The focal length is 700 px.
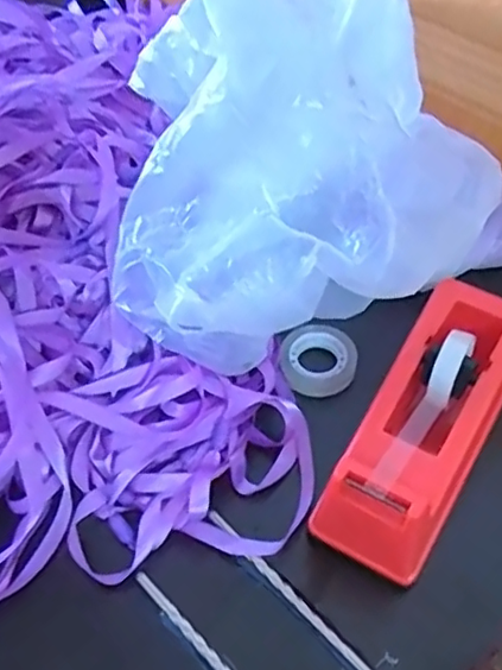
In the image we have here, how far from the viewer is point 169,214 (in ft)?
1.24

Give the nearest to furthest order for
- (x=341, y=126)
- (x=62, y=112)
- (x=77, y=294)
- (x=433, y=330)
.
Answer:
(x=341, y=126)
(x=433, y=330)
(x=77, y=294)
(x=62, y=112)

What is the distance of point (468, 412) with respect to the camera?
0.34 m

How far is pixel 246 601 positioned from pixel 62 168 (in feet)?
0.91

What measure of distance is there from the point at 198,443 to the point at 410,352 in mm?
124

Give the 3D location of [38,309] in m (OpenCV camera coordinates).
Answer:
(-0.126, -0.015, 0.419)

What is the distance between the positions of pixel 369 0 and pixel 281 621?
1.047 ft

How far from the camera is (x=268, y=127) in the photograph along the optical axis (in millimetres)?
333

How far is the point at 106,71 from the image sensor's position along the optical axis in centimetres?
49.5

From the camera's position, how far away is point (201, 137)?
0.35 meters

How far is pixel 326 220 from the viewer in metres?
0.34

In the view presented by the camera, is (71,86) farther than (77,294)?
Yes

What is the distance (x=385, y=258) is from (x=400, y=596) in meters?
0.17

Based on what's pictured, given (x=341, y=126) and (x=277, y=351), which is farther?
(x=277, y=351)

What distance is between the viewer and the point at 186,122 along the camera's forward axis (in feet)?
1.14

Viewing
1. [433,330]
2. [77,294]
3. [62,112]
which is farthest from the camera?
[62,112]

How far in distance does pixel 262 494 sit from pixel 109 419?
3.73 inches

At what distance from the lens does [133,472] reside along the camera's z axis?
366mm

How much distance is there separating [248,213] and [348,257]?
5.8cm

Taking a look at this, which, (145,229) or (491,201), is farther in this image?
(491,201)

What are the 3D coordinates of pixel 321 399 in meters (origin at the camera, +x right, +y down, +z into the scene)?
(0.043, 0.040, 0.424)

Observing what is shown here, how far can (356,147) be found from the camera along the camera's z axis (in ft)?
1.10

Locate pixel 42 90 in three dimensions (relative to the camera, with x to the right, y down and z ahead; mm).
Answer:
(-137, -159, 474)
